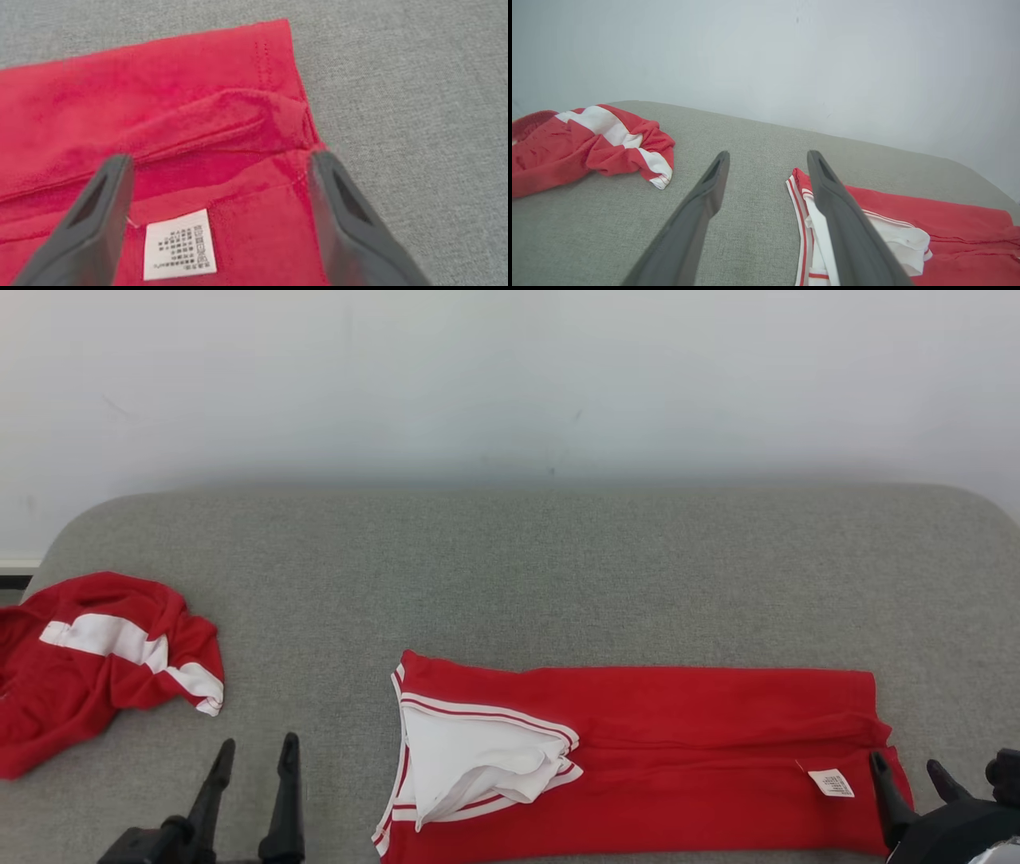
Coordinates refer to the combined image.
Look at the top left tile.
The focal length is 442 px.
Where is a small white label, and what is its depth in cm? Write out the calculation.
Pixel: (180, 245)
Opposite edges: (145, 250), (211, 241)
Apparent size = sqrt((211 - 145)**2 + (250 - 241)**2) = 67 px
True size ~ 2.7 cm
Distance = focal length * true size / apparent size = 442 * 2.7 / 67 = 17.8 cm
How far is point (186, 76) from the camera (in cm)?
21.2
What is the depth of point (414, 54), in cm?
22.3
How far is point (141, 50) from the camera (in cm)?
22.1
